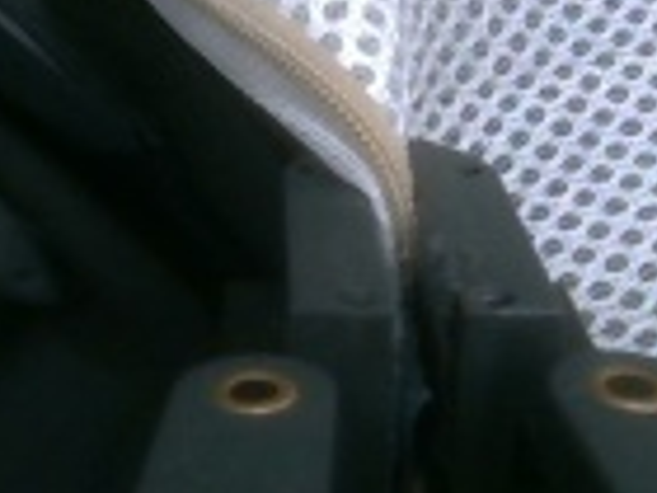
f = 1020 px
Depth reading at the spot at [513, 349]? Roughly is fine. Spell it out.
eighty-one millimetres
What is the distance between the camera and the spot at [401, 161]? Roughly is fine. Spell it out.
one hundred three millimetres
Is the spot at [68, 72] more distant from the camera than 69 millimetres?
yes
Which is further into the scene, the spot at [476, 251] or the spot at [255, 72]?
the spot at [255, 72]
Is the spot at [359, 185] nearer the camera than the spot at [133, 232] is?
yes
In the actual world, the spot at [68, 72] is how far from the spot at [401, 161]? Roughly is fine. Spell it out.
sixty-six millimetres
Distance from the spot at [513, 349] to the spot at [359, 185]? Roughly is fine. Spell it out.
twenty-eight millimetres
